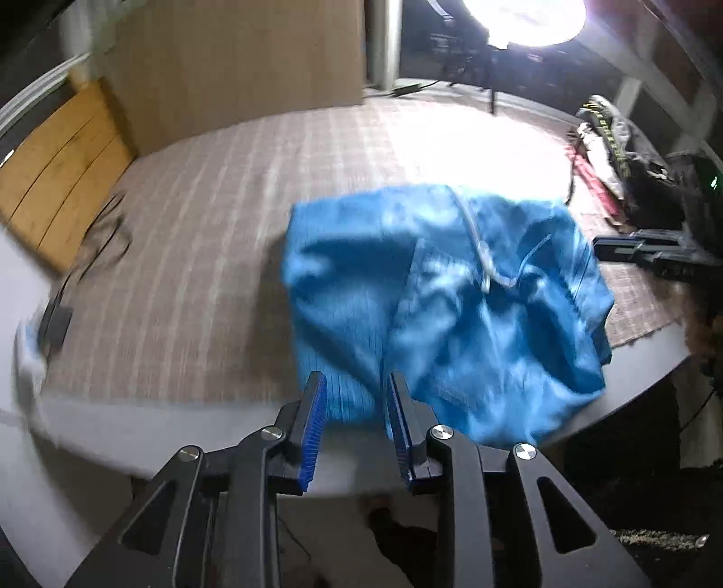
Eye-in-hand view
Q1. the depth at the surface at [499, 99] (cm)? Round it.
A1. about 54 centimeters

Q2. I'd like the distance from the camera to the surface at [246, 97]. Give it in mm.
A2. about 478 millimeters

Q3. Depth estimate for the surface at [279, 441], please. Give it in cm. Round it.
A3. about 7 centimeters

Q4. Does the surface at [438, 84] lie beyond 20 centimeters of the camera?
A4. yes

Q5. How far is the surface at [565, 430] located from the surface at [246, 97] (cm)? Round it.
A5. about 80 centimeters

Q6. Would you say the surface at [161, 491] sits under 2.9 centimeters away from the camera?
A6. no

